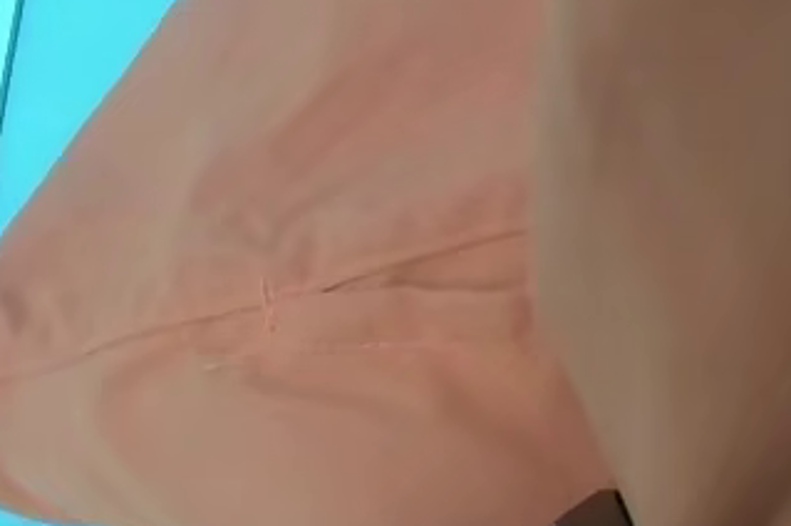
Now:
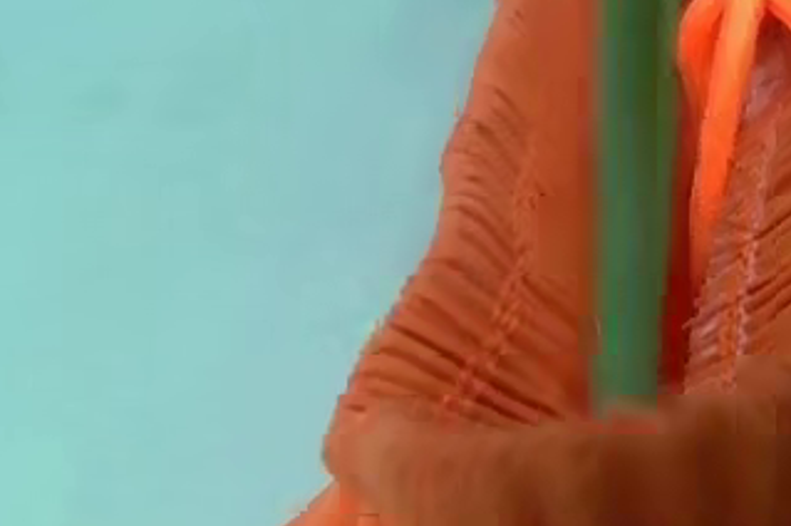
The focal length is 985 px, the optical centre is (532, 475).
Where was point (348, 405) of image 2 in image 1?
moved
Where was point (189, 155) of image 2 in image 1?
out of view
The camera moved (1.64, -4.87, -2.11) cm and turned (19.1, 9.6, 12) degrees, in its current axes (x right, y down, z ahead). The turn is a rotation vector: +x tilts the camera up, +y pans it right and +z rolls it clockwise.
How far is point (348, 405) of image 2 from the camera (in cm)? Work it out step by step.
Same point in image 1: it moved, so can't triangulate
Depth ≈ 7.5 cm
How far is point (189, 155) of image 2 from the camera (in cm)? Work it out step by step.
Same point in image 1: out of view, so can't triangulate
Depth ≈ 31.4 cm
